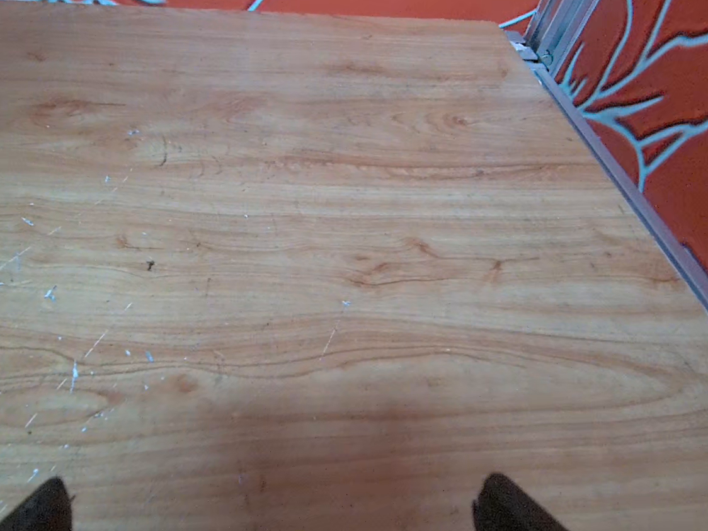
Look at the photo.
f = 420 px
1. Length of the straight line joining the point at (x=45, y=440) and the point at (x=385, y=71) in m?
They're about 0.325 metres apart.
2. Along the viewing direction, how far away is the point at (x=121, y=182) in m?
The depth is 0.226 metres.
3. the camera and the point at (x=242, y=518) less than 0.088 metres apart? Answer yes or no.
no
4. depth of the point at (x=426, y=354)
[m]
Roughly 0.203 metres.
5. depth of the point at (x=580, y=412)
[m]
0.204 metres.
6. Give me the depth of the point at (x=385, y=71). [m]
I'd estimate 0.349 metres.
